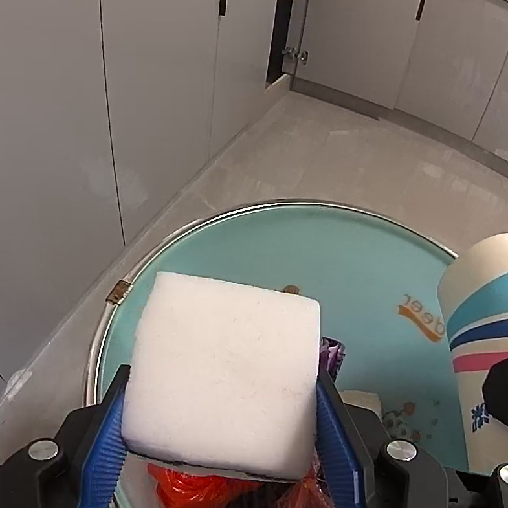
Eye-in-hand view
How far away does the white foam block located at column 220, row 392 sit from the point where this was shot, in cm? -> Roughly 10.5 cm.
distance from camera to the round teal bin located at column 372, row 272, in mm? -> Close to 244 mm.
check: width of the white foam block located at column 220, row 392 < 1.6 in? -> No
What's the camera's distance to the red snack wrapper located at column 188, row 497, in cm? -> I'd say 19.2 cm.
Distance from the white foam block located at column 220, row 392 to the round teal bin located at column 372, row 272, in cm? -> roughly 17.3 cm
